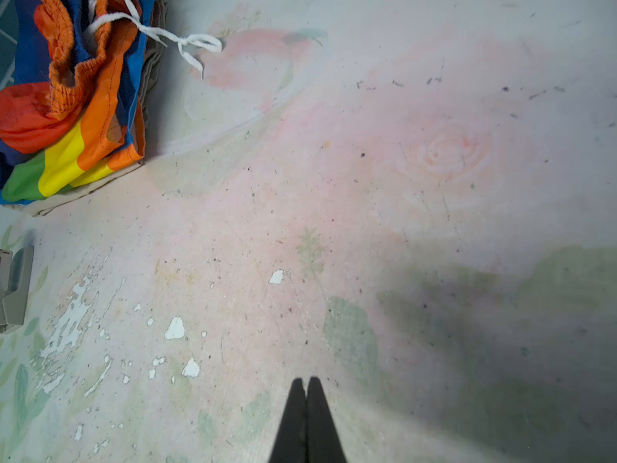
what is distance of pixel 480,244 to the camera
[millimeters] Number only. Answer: 153
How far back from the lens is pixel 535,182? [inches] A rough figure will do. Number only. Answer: 6
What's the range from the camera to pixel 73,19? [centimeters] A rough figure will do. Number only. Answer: 27
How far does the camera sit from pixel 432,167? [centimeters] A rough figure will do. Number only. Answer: 18
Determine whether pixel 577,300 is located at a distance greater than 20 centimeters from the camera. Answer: no
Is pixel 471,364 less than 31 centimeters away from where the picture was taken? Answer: yes
